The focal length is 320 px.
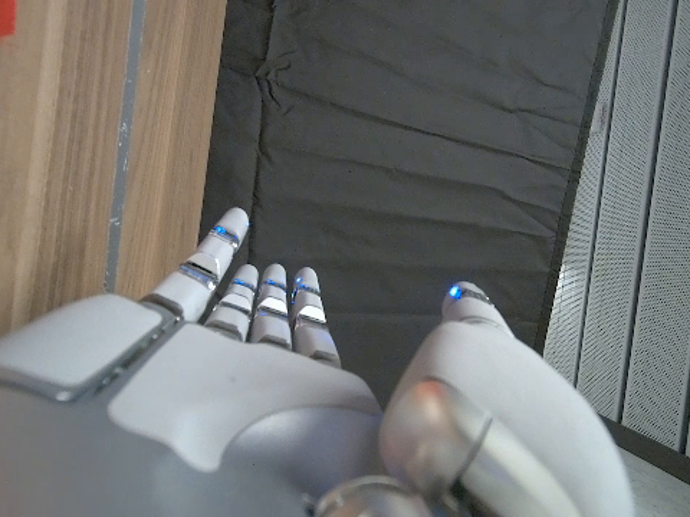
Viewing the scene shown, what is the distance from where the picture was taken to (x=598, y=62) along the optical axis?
0.798 meters

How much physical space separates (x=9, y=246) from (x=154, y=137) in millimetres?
171

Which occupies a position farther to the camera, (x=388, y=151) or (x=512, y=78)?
(x=512, y=78)

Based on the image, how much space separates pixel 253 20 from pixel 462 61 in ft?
1.458

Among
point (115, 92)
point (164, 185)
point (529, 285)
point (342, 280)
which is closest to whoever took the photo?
point (115, 92)

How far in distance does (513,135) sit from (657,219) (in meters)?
0.937

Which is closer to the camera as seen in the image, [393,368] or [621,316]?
[393,368]

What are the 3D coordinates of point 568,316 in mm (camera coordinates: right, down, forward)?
(1059, 258, 1545)

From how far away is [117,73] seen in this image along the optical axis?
20.9 centimetres

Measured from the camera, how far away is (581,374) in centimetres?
144.9

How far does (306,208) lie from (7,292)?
1.666ft

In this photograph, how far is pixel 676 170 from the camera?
1.212 m

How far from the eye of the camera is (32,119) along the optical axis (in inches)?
5.68

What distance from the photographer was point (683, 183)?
1.189 metres

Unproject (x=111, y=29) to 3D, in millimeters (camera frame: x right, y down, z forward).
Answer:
(-147, -133, 198)

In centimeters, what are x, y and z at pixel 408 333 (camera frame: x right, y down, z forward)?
(14.4, 15.9, 72.5)

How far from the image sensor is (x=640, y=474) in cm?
107.5

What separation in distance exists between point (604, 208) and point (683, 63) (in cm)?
51.7

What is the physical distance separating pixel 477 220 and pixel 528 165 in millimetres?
178

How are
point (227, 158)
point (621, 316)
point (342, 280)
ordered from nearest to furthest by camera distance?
point (227, 158) < point (342, 280) < point (621, 316)

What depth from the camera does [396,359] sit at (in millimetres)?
719

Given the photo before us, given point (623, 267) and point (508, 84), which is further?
point (623, 267)

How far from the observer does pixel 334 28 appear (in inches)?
24.92
